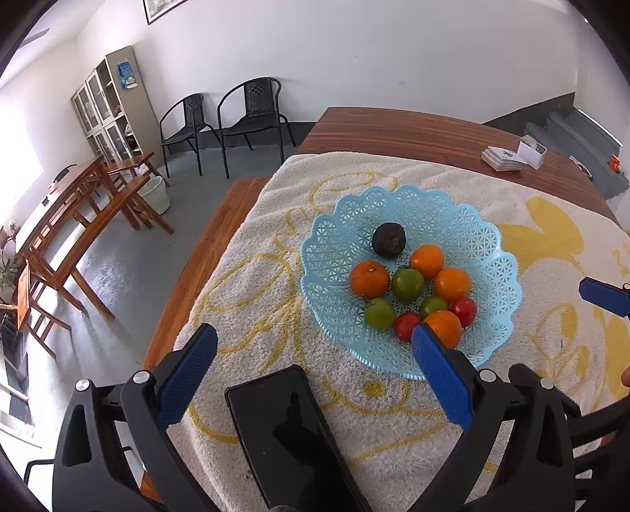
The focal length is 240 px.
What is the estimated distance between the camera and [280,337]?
0.225 metres

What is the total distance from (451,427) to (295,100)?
2.206 meters

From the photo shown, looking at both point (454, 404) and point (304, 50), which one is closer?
point (454, 404)

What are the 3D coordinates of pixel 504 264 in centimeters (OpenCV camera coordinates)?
(19.4, 0.5, 18.8)

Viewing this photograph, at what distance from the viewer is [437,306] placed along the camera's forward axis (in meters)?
0.195

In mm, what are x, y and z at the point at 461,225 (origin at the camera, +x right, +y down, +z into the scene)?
(172, -39, 241)

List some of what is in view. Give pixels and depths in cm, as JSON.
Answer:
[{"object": "wooden table", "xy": [393, 130], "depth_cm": 51.3}]

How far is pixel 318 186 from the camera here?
1.224 ft

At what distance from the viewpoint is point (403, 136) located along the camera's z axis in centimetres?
48.6

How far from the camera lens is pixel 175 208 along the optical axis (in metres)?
1.777

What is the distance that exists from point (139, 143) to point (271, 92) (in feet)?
5.959

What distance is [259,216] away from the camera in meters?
0.347

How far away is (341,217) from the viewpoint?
26.1cm

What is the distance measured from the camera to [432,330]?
9.8 cm

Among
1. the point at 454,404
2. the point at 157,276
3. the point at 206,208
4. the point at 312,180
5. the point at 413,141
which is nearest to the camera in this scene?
the point at 454,404

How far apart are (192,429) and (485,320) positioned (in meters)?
0.293

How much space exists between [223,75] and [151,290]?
194.8cm

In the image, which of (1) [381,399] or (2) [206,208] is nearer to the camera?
(1) [381,399]
